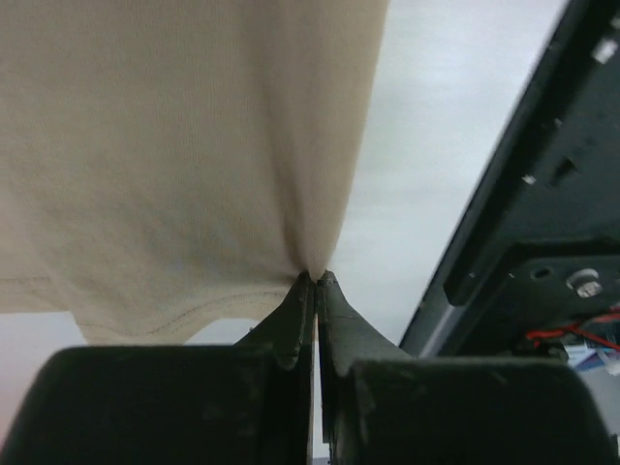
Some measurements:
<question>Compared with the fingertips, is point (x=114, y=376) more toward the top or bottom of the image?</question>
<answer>Bottom</answer>
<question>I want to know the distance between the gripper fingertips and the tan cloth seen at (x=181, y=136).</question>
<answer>About 74 millimetres</answer>
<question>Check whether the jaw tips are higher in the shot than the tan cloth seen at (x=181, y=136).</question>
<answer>No</answer>
